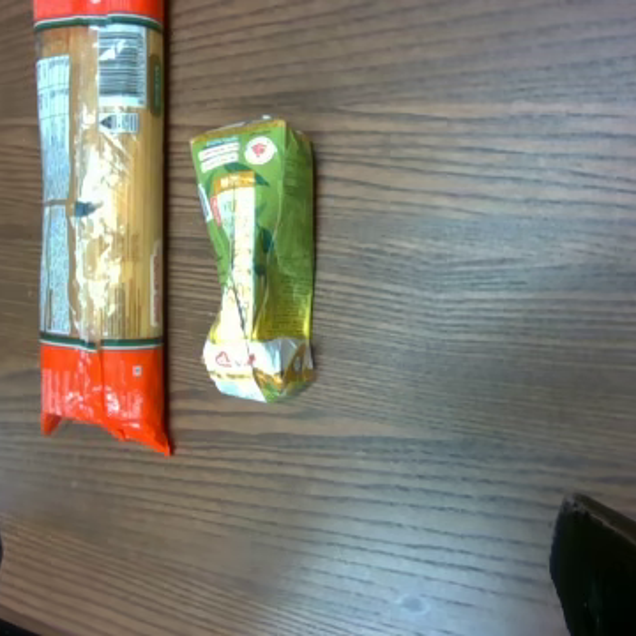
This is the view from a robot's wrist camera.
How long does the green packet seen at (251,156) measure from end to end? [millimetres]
138 mm
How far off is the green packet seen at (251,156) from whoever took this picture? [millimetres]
274 mm
